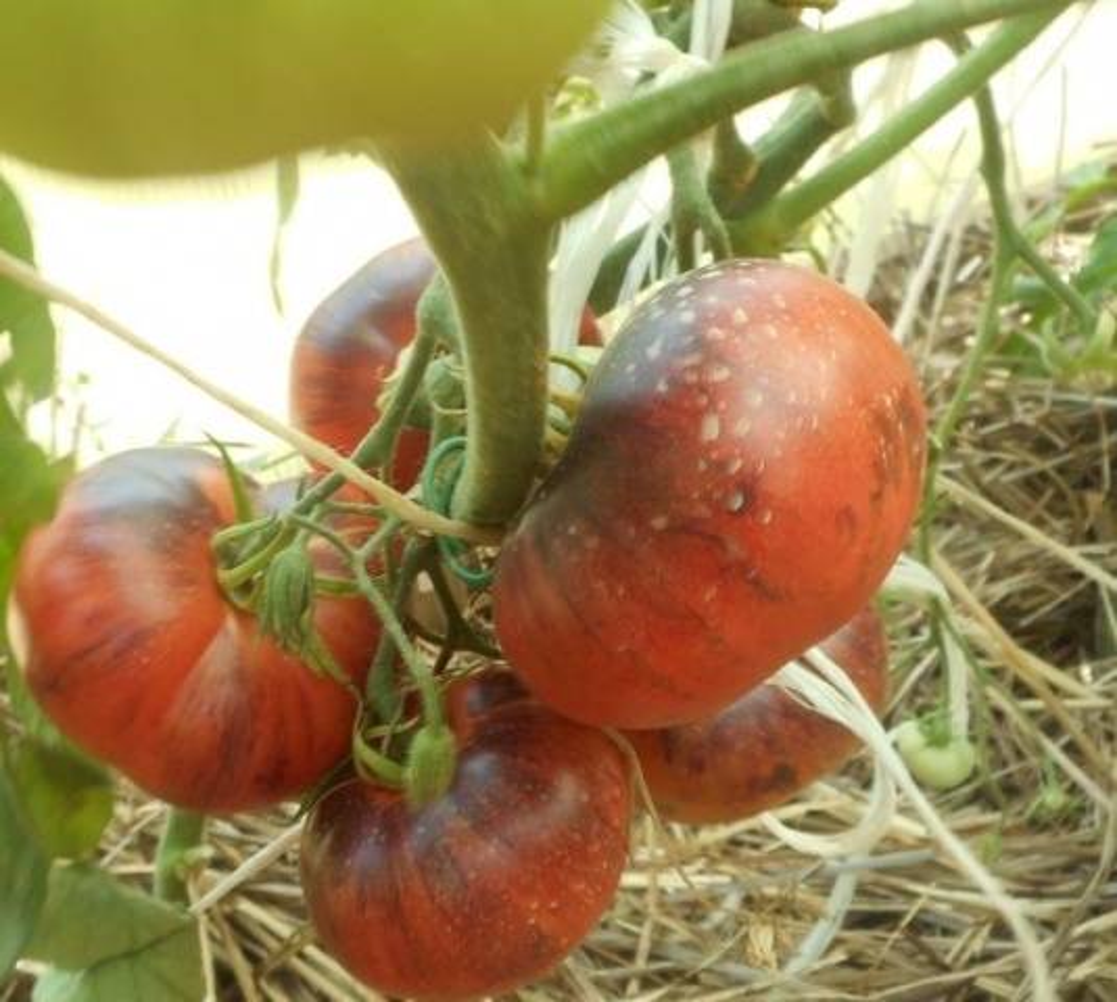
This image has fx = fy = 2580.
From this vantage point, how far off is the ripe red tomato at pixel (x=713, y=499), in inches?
19.1 inches
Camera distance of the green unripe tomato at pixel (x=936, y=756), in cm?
77.0 centimeters
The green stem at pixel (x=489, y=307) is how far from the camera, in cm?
44.5 centimeters
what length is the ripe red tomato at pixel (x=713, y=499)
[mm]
96 millimeters
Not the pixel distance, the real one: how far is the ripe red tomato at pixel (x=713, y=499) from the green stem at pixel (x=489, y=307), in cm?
6.6 centimeters
